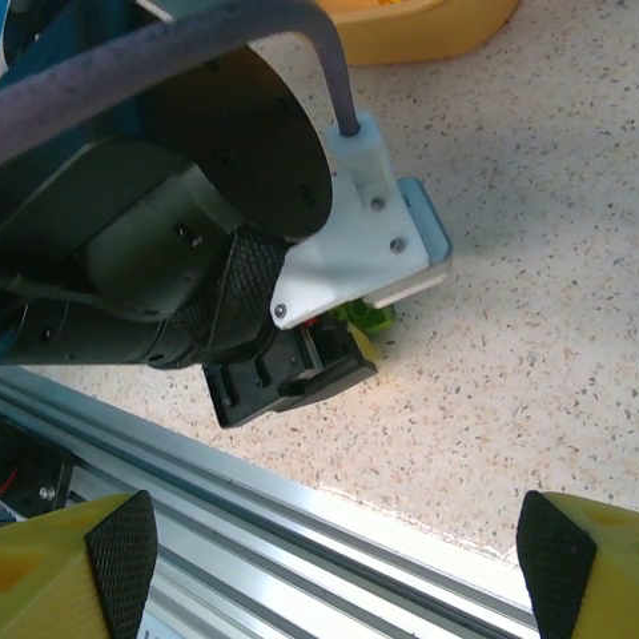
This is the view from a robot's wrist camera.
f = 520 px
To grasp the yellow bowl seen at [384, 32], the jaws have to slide right.
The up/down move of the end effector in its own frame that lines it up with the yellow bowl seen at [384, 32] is 9.0 centimetres up.
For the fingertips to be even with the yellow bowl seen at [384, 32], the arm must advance 25.1 centimetres.
